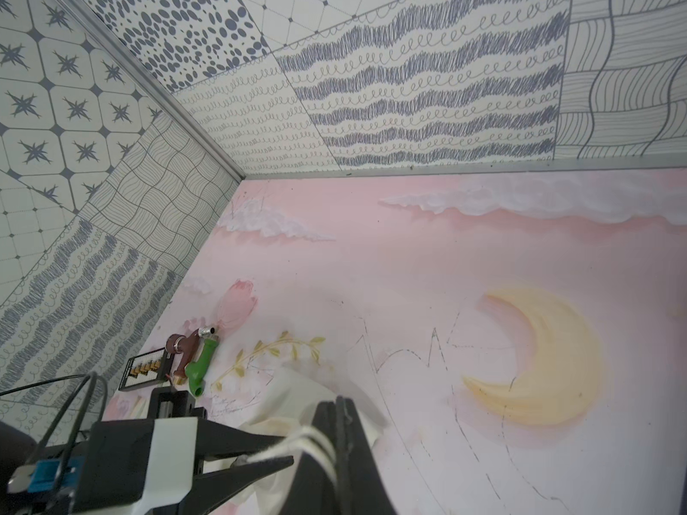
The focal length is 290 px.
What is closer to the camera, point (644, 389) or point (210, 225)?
point (644, 389)

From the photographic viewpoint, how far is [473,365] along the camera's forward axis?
37.0 cm

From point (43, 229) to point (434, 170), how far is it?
0.802m

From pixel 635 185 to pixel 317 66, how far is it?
0.483 metres

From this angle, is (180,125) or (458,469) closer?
(458,469)

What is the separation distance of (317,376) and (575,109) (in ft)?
1.659

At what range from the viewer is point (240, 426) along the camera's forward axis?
16.93 inches

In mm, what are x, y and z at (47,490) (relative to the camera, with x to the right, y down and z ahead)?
(-159, 117, 150)

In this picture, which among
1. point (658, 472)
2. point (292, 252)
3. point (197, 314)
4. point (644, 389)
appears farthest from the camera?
point (197, 314)

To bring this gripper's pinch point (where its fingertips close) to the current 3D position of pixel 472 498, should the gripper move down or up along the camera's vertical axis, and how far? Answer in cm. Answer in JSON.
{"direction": "down", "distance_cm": 18.7}

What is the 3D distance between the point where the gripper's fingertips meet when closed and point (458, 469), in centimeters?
31.7

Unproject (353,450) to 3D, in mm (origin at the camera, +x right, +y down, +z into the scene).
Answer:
(2, 44, 71)

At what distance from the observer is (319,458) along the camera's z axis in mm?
69

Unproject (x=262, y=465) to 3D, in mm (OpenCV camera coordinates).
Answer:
(-59, 141, 211)

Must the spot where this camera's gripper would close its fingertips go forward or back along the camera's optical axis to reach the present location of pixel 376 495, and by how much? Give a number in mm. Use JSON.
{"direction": "back", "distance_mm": 35}

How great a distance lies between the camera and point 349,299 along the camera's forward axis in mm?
497

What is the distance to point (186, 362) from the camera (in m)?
0.577

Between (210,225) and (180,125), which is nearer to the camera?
(180,125)

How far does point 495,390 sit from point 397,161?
42.2 cm

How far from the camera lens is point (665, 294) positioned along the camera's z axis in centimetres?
32.4

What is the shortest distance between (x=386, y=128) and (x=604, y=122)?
311 mm

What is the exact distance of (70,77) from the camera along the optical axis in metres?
0.571

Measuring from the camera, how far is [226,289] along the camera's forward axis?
662 mm

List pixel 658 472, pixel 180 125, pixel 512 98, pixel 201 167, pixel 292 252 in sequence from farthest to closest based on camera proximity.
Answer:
pixel 201 167 > pixel 180 125 > pixel 292 252 > pixel 512 98 > pixel 658 472

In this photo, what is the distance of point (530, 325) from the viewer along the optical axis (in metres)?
0.364

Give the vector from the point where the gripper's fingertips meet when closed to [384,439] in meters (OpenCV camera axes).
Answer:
(0.055, 0.168, 0.278)

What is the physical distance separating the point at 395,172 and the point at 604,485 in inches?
20.04
